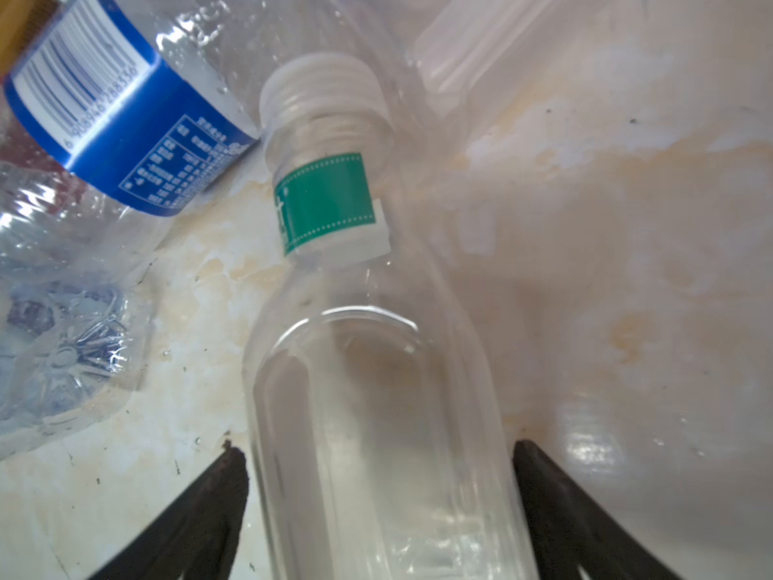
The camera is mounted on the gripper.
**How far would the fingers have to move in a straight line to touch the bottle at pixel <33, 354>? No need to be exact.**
12 centimeters

